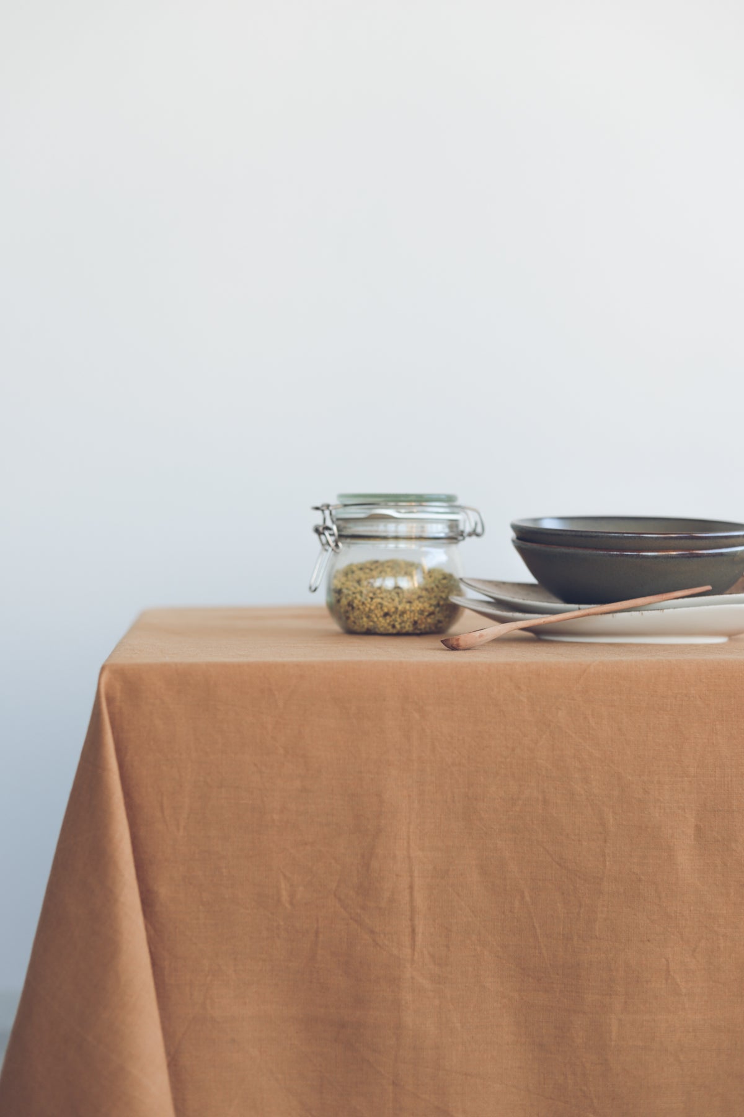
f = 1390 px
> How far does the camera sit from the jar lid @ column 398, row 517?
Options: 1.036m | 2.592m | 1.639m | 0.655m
1.036m
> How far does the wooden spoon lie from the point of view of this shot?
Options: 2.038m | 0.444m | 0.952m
0.952m
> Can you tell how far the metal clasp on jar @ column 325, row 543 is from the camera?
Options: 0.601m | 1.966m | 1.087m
1.087m
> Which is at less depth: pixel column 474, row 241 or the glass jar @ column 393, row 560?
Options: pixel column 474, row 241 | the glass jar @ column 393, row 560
the glass jar @ column 393, row 560
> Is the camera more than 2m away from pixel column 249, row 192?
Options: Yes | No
No
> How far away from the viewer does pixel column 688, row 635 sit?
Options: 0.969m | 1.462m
0.969m
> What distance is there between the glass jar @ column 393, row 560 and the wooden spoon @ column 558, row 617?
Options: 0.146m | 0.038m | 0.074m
0.146m
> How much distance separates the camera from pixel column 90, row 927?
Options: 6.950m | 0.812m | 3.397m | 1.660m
0.812m
